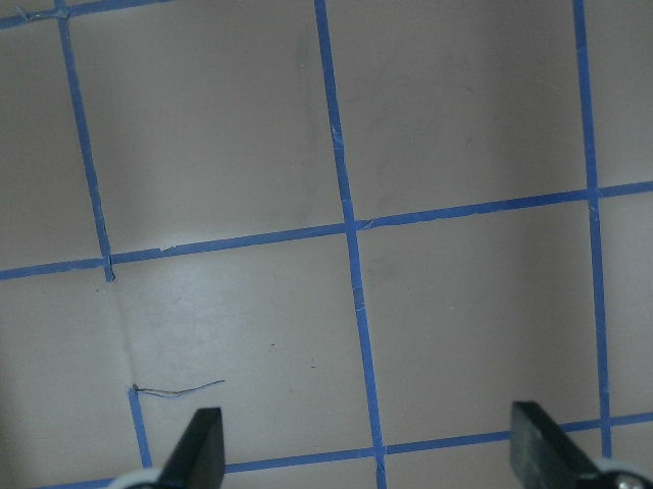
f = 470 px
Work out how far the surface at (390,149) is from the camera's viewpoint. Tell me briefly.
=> Roughly 0.457 m.
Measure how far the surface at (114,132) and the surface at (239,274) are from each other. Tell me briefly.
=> Approximately 0.182 m.
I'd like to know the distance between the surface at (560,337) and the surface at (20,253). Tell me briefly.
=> Somewhere around 0.551 m.
